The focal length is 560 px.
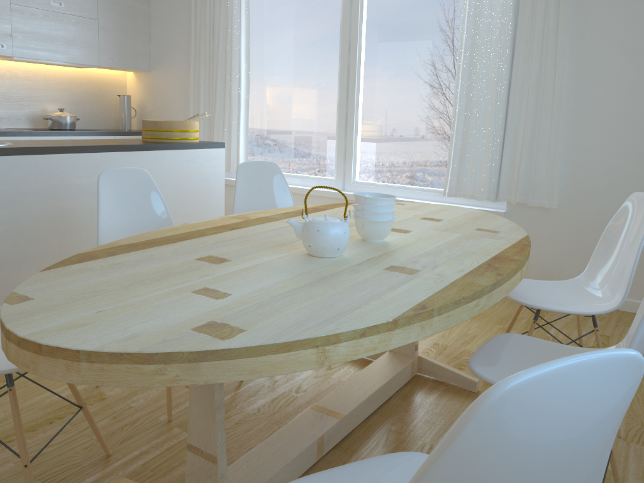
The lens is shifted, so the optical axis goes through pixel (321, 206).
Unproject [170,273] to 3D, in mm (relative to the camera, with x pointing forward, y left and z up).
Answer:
(1452, 395, -175)

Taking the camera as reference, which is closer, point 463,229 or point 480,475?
point 480,475

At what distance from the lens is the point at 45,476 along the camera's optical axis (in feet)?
5.73

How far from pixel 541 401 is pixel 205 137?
16.3 ft

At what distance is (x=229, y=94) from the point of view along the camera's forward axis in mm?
5041

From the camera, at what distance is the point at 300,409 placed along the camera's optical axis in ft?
7.23

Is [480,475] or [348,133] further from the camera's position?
[348,133]

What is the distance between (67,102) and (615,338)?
5.02 m

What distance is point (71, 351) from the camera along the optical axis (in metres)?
0.98

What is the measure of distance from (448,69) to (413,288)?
3040 millimetres

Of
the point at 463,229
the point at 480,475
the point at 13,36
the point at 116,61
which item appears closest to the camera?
the point at 480,475

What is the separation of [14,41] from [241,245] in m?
3.86

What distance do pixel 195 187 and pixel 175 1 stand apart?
2.60m

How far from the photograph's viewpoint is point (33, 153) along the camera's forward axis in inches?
108

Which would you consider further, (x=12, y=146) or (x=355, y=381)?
(x=12, y=146)

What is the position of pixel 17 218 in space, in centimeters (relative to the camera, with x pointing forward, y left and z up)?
(272, 149, -6)

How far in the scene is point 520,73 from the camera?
3.66m

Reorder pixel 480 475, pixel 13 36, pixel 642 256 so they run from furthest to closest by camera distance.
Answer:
1. pixel 13 36
2. pixel 642 256
3. pixel 480 475

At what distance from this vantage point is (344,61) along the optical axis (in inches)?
178

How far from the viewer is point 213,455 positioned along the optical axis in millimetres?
1445

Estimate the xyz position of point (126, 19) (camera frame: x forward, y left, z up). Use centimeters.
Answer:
(540, 190, 182)

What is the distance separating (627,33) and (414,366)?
7.98 feet

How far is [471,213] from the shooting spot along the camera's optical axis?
2589mm
